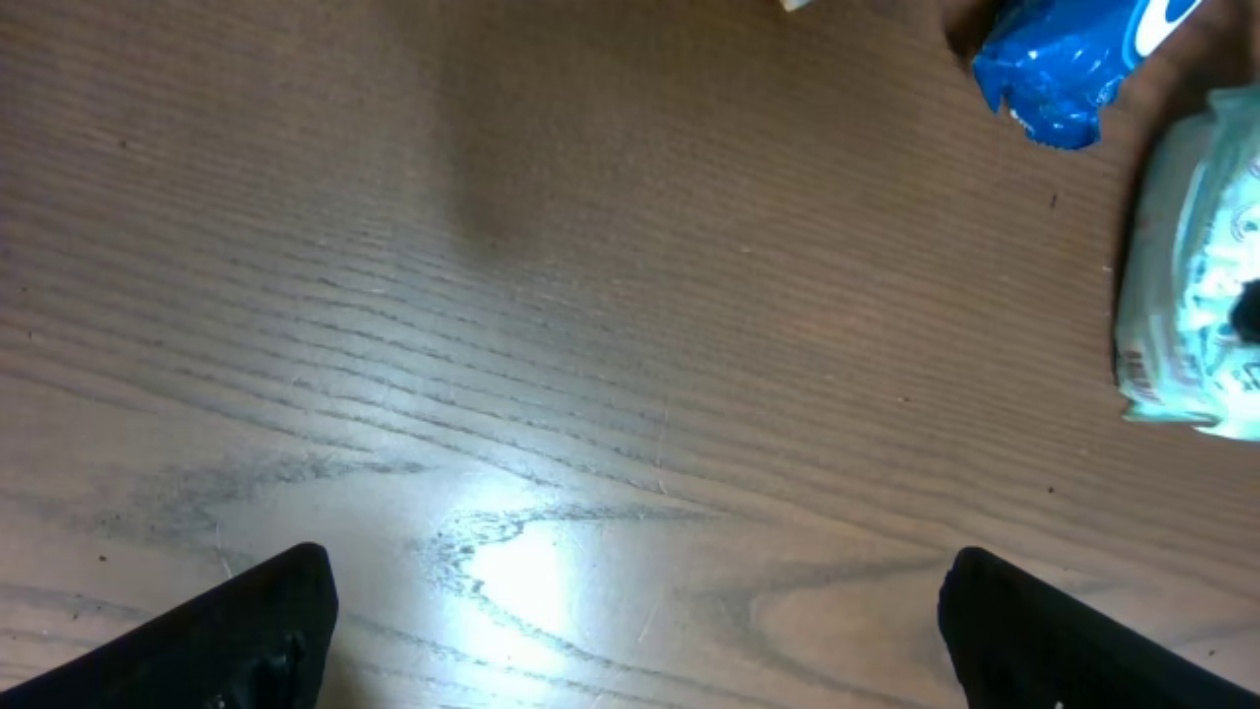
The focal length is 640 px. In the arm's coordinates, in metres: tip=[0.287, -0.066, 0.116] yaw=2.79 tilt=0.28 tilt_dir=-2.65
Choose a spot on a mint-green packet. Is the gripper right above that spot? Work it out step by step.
Mint-green packet: at (1188, 365)
Where the gripper would land: (561, 363)
Error right in the picture ≈ 0.227 m
Error up in the picture ≈ -0.002 m
Picture right, in the arm's axes = (cos(yaw), sin(yaw)) = (cos(2.79), sin(2.79)) = (-0.939, 0.344)
Picture up, in the arm's axes = (-sin(yaw), cos(yaw)) = (-0.344, -0.939)
Move = error right * picture right + error up * picture up = 0.227 * (-0.939, 0.344) + (-0.002) * (-0.344, -0.939) = (-0.212, 0.080) m
Target = tip + move = (0.287, -0.066) + (-0.212, 0.080) = (0.075, 0.014) m
Distance to move = sqrt((-0.212)^2 + 0.080^2) = 0.227 m
Lined up (within 0.02 m)? 0.227 >= 0.02, so no
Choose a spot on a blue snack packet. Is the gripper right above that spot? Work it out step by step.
Blue snack packet: at (1066, 48)
Where the gripper would land: (561, 363)
Error right in the picture ≈ 0.139 m
Error up in the picture ≈ 0.097 m
Picture right, in the arm's axes = (cos(yaw), sin(yaw)) = (cos(2.79), sin(2.79)) = (-0.939, 0.344)
Picture up, in the arm's axes = (-sin(yaw), cos(yaw)) = (-0.344, -0.939)
Move = error right * picture right + error up * picture up = 0.139 * (-0.939, 0.344) + 0.097 * (-0.344, -0.939) = (-0.164, -0.043) m
Target = tip + move = (0.287, -0.066) + (-0.164, -0.043) = (0.123, -0.109) m
Distance to move = sqrt((-0.164)^2 + (-0.043)^2) = 0.170 m
Lined up (within 0.02 m)? 0.170 >= 0.02, so no
